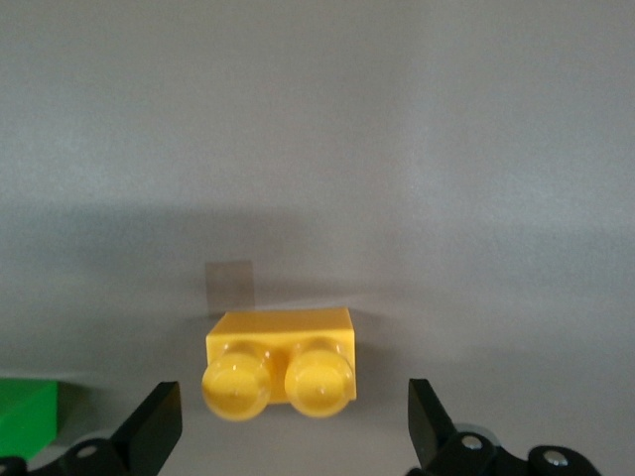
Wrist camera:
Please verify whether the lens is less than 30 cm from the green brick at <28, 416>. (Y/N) Y
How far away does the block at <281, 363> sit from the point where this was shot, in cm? It's 16.3 cm away.
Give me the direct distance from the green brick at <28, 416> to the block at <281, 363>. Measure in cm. 12.4 cm or so.
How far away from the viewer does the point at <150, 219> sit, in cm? Around 19.3 cm.
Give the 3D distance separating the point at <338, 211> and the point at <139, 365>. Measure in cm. 13.0 cm
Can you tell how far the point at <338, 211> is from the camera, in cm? It's roughly 19.5 cm from the lens.
